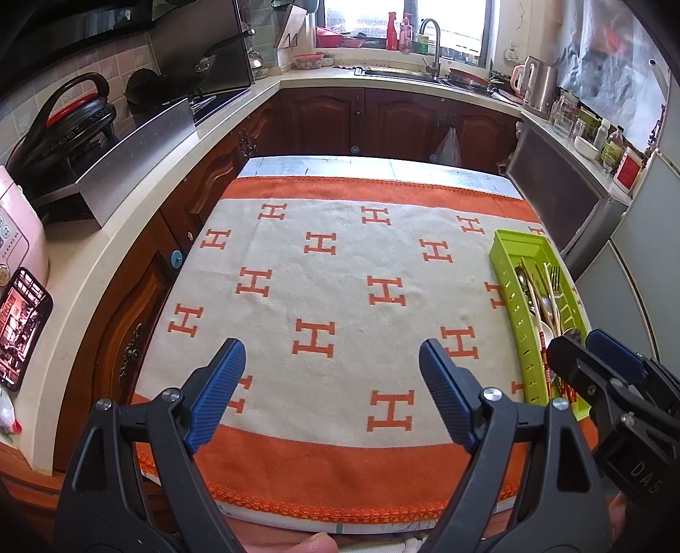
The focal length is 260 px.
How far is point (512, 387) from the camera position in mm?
237

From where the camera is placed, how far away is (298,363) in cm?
27.3

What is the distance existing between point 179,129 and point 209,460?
60.2cm

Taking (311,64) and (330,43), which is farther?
(330,43)

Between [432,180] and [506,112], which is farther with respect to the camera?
[506,112]

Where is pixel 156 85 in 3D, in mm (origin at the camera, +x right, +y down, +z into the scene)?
(-498, -513, 474)

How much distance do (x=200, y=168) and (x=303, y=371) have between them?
48.5cm

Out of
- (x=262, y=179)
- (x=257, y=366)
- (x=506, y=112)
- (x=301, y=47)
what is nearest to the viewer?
(x=257, y=366)

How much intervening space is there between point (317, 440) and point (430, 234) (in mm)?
336

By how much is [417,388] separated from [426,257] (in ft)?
0.629

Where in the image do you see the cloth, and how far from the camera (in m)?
[340, 264], 0.362 m

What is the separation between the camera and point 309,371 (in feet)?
0.876

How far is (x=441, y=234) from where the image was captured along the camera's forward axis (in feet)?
1.314

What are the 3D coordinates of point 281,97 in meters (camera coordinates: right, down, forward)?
(-0.215, -0.716, 0.921)

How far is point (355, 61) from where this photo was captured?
1.166 metres

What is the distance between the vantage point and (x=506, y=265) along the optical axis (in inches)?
12.31

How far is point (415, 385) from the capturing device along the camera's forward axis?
0.831ft

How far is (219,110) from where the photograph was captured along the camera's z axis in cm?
60.6
